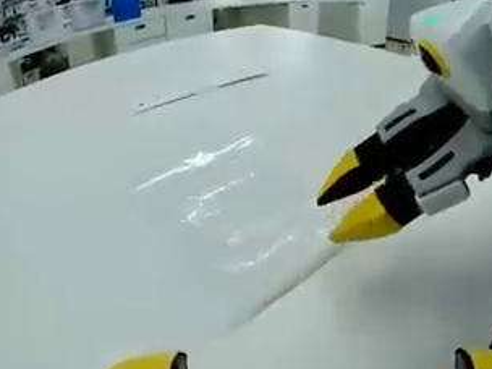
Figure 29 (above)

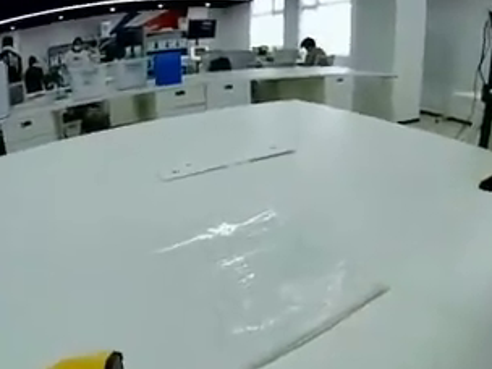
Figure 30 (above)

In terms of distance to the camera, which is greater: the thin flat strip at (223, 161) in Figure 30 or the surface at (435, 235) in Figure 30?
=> the thin flat strip at (223, 161) in Figure 30
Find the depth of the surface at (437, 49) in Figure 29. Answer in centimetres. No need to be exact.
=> 15 centimeters
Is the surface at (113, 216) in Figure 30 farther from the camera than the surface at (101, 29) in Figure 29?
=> no
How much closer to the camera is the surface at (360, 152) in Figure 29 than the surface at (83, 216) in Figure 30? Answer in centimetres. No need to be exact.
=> 27 centimeters
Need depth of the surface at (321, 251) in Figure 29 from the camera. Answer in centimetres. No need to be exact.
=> 28 centimeters
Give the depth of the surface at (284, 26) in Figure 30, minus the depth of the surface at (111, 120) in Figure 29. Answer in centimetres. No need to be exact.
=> 542 centimeters
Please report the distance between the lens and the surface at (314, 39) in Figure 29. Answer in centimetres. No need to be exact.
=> 106 centimeters
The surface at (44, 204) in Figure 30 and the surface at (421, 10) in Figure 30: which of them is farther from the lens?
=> the surface at (421, 10) in Figure 30
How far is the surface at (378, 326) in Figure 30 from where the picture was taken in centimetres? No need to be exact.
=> 27 centimeters
